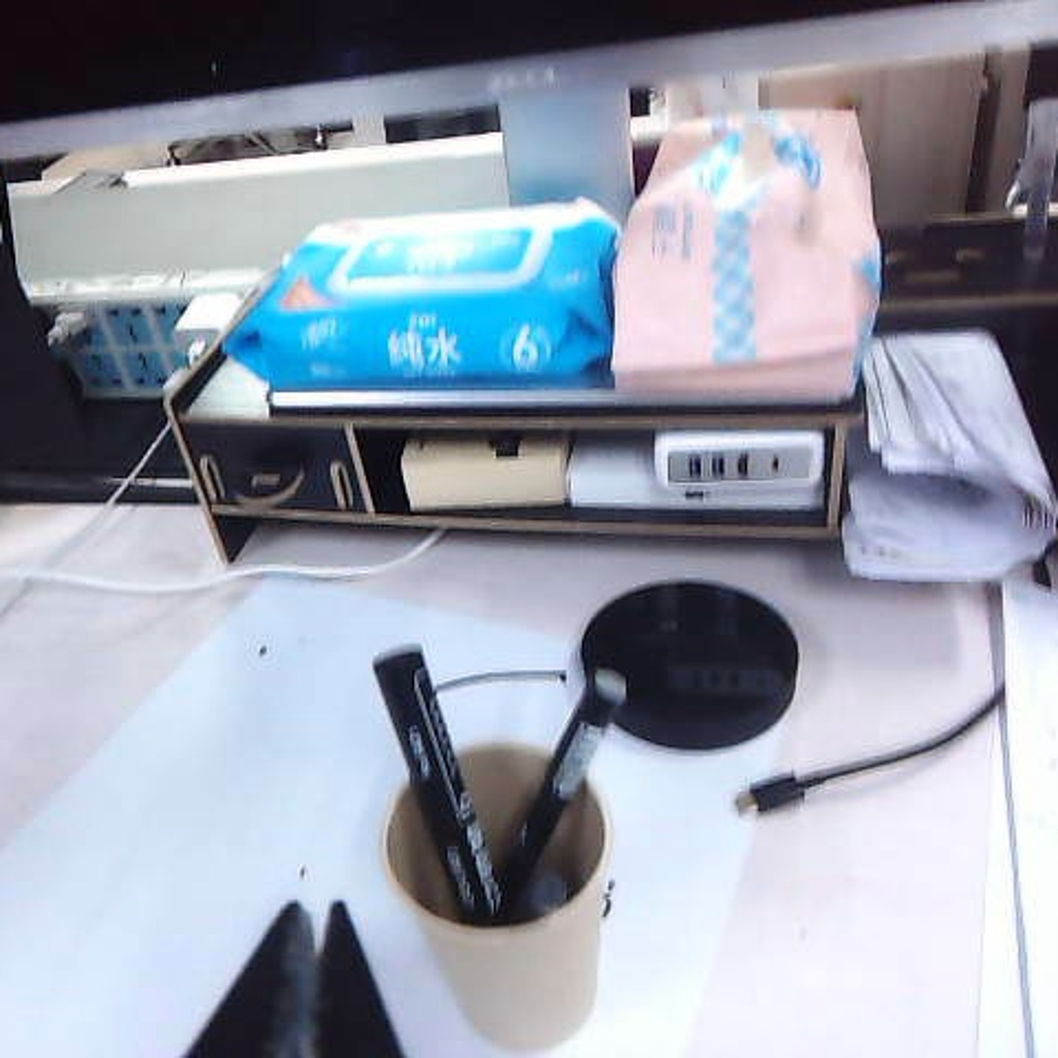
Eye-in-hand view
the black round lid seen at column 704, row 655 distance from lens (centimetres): 49.0
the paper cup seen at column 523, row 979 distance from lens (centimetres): 31.9
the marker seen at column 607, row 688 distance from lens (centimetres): 31.6
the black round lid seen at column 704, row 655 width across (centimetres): 9.8
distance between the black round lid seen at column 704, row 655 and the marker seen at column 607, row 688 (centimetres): 19.2
